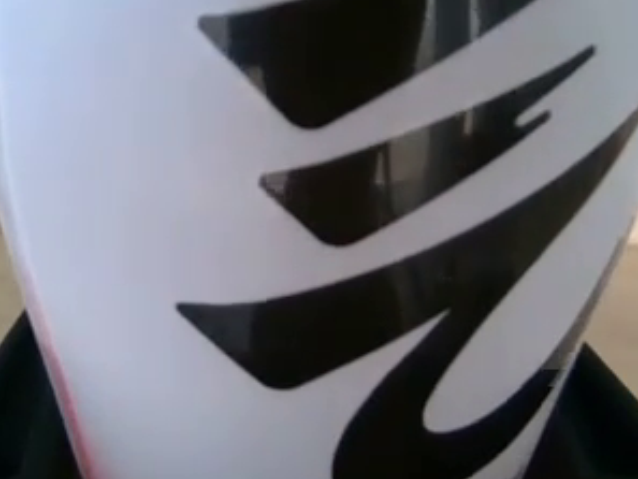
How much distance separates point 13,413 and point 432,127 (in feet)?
0.21

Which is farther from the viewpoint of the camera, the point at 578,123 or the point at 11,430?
the point at 11,430

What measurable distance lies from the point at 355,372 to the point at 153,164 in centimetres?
2.6

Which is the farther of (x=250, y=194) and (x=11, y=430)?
(x=11, y=430)

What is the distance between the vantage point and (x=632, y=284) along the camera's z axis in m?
0.53

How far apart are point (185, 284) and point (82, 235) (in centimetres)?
1.0

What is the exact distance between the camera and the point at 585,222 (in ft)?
0.22

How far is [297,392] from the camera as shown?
0.07 meters

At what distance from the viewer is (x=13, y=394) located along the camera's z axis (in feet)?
0.28

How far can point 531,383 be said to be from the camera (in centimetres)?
7.3

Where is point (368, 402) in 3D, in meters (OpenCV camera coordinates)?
(0.005, 0.016, 0.067)

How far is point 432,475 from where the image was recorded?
0.242 ft

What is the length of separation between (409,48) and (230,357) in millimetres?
30

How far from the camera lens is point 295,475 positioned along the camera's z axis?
7.0 cm

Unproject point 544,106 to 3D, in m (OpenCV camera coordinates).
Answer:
(0.017, -0.010, 0.058)

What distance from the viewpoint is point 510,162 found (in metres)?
0.06

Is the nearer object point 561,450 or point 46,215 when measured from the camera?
point 46,215

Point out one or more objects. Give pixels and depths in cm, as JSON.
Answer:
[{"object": "bottle", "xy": [321, 228], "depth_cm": 5.8}]
